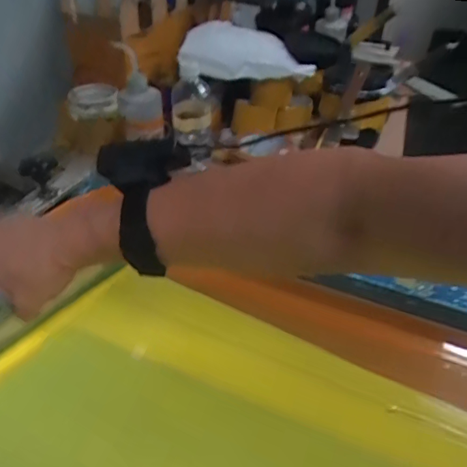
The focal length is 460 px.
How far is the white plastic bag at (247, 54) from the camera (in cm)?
82.5
